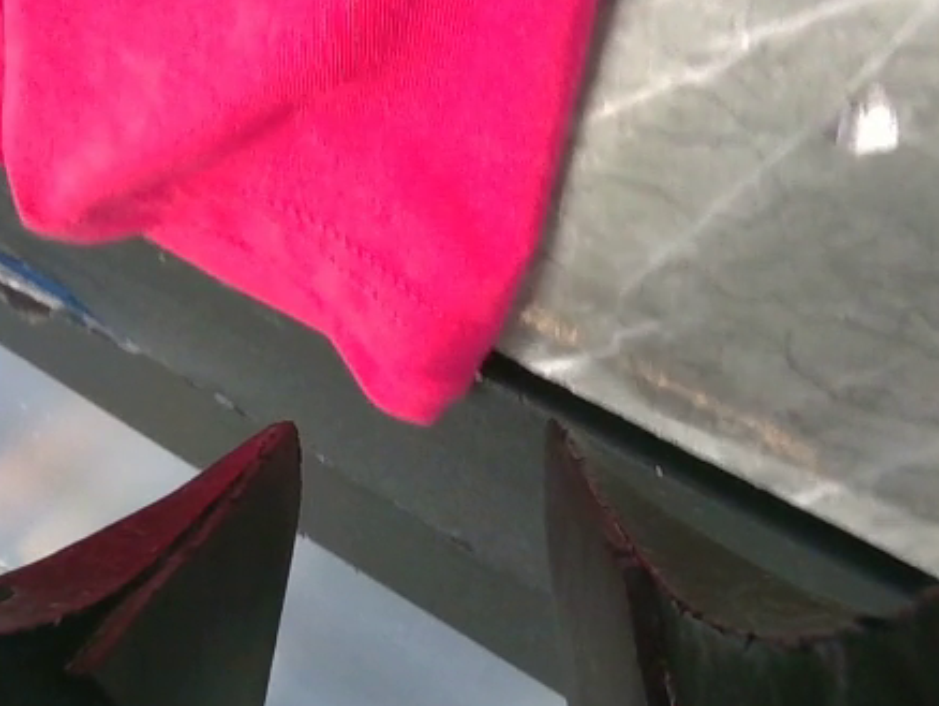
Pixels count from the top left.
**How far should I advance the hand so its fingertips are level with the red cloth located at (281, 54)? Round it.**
Approx. 3 centimeters.

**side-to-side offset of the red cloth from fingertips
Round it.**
Probably 2 centimeters to the left.

